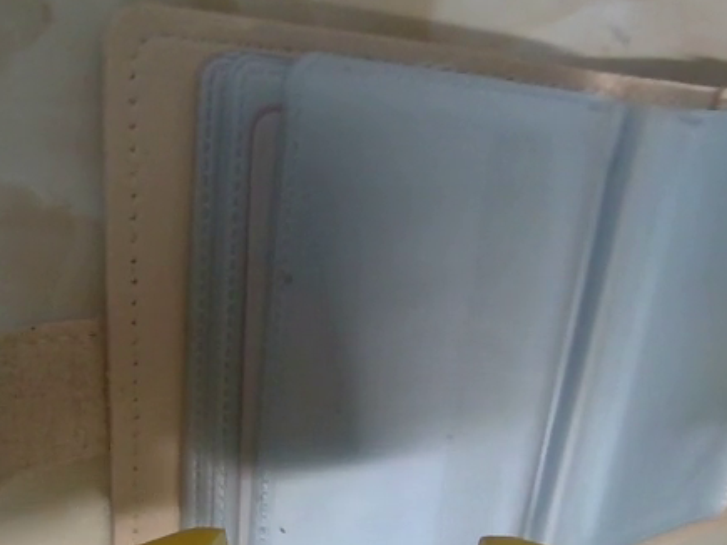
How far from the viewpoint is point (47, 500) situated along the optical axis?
0.096 m

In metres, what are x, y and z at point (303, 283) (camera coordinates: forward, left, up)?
(0.093, 0.009, -0.002)

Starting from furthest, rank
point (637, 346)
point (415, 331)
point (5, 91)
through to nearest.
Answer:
1. point (637, 346)
2. point (415, 331)
3. point (5, 91)

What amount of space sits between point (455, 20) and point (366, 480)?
0.074 metres

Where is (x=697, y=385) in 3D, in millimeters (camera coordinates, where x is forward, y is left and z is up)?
(142, -73, -25)

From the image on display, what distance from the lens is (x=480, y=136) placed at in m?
0.099

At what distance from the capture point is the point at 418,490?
0.367 feet

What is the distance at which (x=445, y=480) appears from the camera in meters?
0.114

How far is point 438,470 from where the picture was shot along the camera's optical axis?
0.112 m

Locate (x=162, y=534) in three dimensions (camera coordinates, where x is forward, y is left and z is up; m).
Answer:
(0.102, 0.032, -0.042)

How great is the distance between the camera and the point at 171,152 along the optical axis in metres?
0.089

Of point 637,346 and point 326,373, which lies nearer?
point 326,373

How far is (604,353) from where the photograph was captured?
12.4cm

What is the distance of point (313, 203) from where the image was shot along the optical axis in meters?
0.091

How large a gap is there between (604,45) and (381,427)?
75 millimetres

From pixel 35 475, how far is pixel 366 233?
0.061 m

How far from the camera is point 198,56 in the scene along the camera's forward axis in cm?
8.8

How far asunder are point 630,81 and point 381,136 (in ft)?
0.178

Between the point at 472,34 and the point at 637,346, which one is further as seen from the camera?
the point at 637,346

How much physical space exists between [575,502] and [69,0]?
0.125m

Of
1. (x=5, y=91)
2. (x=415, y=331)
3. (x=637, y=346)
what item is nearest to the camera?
(x=5, y=91)

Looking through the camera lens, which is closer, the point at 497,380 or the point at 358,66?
the point at 358,66
